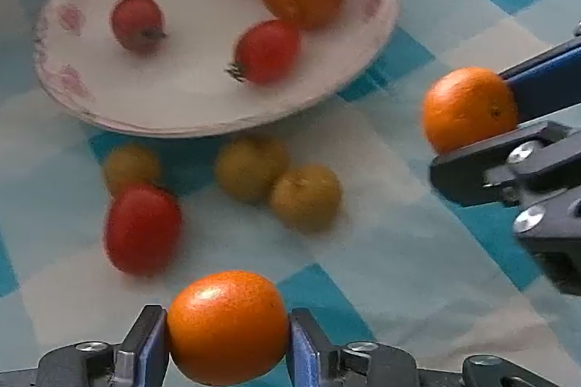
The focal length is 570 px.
Using a depth slice that isolates whichever of the orange fruit located at column 230, row 327 and the round red tomato located at column 146, row 217 is nearer, would the slice contain the round red tomato located at column 146, row 217?
no
In top-left-origin pixel coordinates, is the y of the orange fruit located at column 230, row 327 minus the y of the round red tomato located at column 146, row 217 negative or positive?
positive
